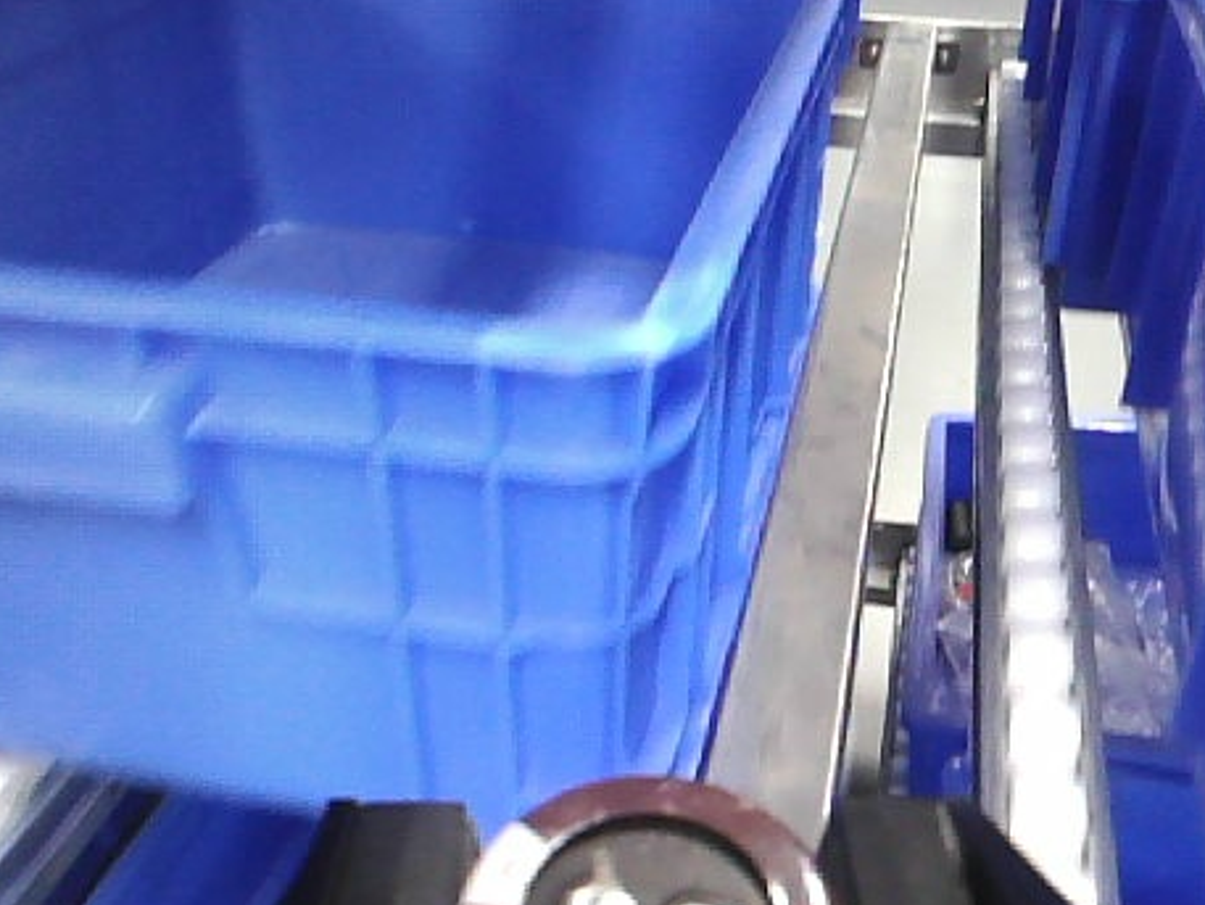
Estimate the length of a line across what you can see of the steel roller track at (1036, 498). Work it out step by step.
Actual size ≈ 4.1 cm
Edges: (975, 504), (1078, 494)
Size in pixels = √((1078 - 975)² + (504 - 494)²) = 103 px
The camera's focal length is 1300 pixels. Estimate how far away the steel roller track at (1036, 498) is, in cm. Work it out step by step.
Distance = focal length × actual size / size in pixels = 1300 × 4.1 / 103 = 51.7 cm
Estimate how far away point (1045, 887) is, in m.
0.097
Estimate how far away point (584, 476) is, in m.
0.285
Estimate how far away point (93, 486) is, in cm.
29.8
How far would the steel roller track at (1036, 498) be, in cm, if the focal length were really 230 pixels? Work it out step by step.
Distance = focal length × actual size / size in pixels = 230 × 4.1 / 103 = 9.2 cm
